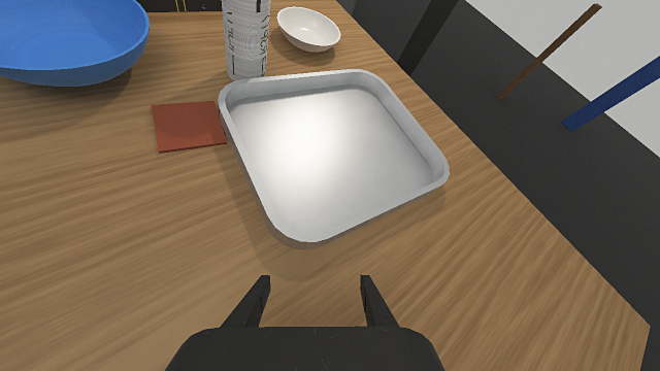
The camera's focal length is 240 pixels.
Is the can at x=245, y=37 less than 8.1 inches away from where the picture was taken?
no
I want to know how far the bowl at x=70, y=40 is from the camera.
Depth: 30.0 centimeters.
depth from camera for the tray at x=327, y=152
About 32.8 centimeters from the camera.
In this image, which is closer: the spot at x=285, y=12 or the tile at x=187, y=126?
It looks like the tile at x=187, y=126 is nearer.
